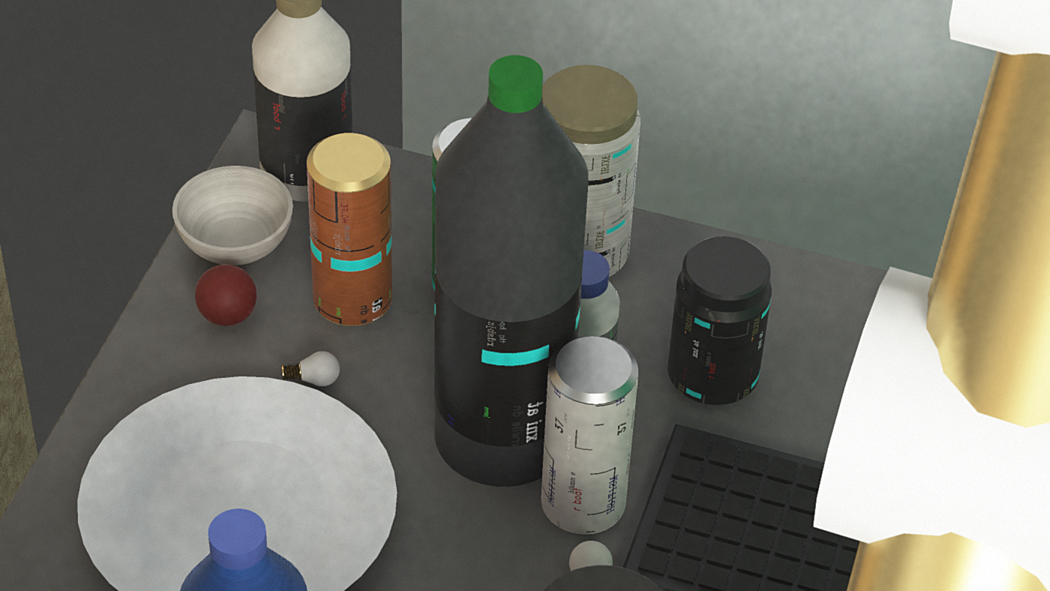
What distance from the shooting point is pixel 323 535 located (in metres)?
1.542

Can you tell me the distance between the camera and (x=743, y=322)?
1565 millimetres

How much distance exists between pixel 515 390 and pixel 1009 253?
747 mm

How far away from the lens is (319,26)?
165.6 cm

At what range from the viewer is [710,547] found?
1533 mm

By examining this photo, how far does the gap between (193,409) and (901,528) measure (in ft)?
2.744

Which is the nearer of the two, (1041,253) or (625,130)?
(1041,253)

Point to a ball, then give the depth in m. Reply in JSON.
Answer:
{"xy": [226, 295], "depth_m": 1.634}

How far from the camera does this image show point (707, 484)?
1563 mm

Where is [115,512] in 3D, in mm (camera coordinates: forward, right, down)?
(1540, -252, 134)

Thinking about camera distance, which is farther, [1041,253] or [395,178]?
[395,178]

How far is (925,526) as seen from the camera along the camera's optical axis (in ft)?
2.707

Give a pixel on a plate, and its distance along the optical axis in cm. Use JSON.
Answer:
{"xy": [232, 463], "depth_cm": 157.9}

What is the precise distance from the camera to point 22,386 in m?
2.152

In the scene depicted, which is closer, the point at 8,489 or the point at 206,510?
the point at 206,510

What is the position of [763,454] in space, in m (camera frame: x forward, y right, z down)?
(1.580, 0.151, 0.101)

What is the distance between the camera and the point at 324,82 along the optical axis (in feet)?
5.472

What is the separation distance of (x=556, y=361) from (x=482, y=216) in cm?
11.4

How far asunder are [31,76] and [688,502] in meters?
1.699
